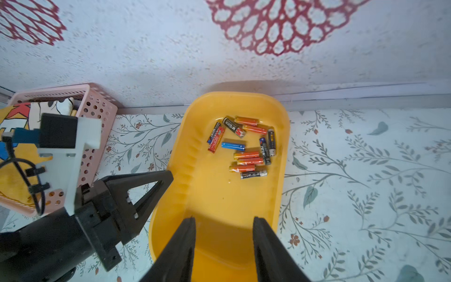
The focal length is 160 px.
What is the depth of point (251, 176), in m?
0.26
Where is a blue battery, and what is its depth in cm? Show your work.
Pixel: (226, 145)
Opposite edges: (221, 144), (245, 148)
Size in the image = √((245 - 221)² + (148 - 144)²) = 24 px
Real size ≈ 4.4 cm
Distance from the camera = focal length × real size / size in the image = 160 × 4.4 / 24 = 29.3 cm
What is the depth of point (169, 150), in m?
0.33
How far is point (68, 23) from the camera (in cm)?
22.6
